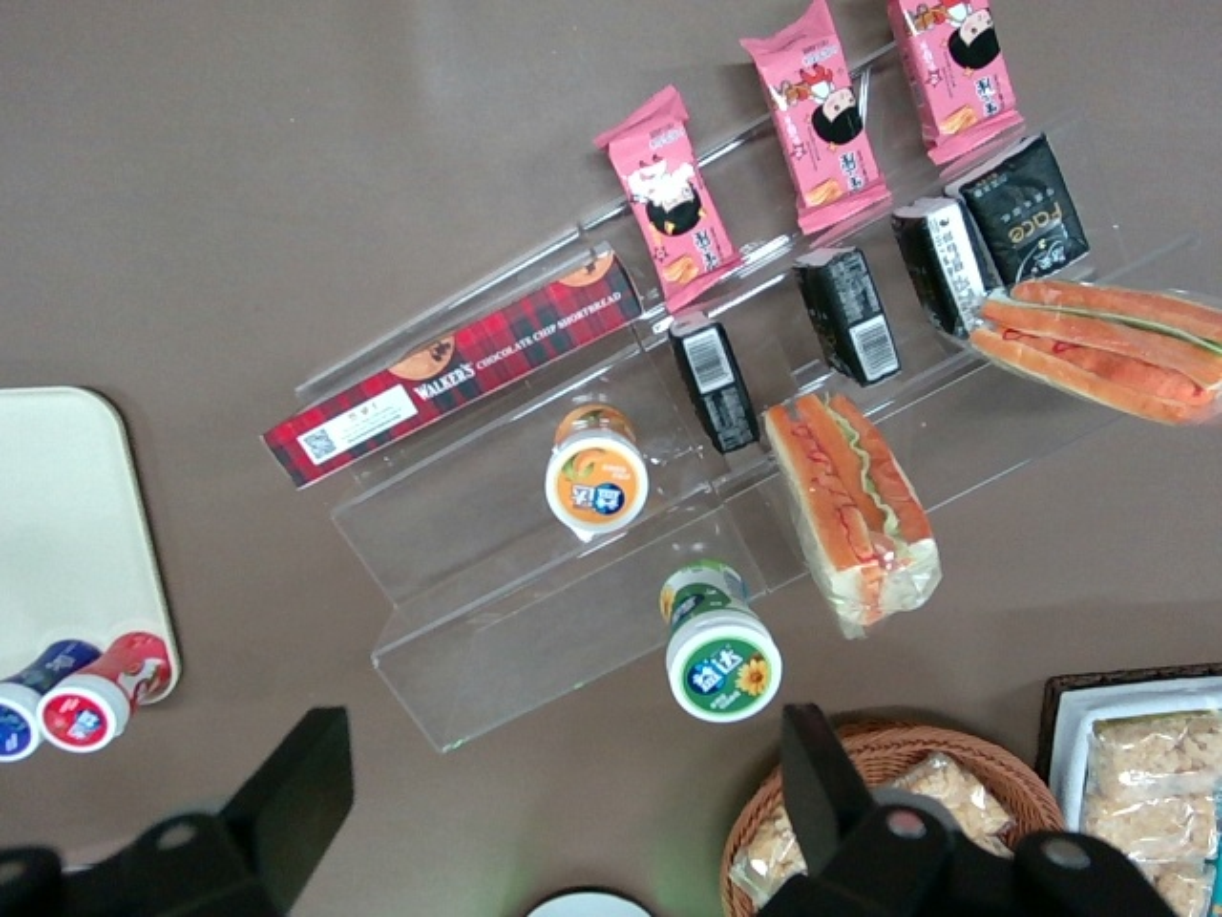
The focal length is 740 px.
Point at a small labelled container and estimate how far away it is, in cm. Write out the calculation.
Location: (596, 486)
Opposite edges: (547, 488), (640, 453)
Apparent size = √((640 − 547)² + (488 − 453)²) = 99 px
True size ≈ 5.2 cm
Depth = focal length × true size ÷ apparent size = 740 × 5.2 ÷ 99 = 38.9 cm
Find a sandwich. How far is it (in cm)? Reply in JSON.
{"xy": [860, 516], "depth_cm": 33.6}
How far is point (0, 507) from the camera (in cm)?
56.4
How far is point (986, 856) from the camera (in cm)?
9.8
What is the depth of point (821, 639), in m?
0.619
